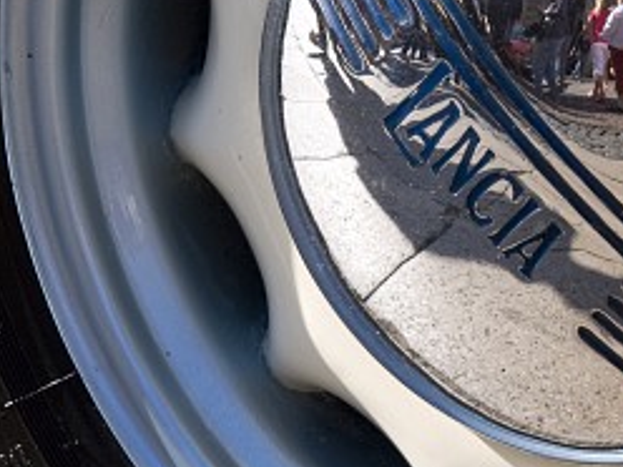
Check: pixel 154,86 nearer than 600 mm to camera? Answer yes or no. No.
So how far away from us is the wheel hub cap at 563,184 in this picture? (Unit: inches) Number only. 27.2
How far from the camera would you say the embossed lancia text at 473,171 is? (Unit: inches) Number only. 27.7
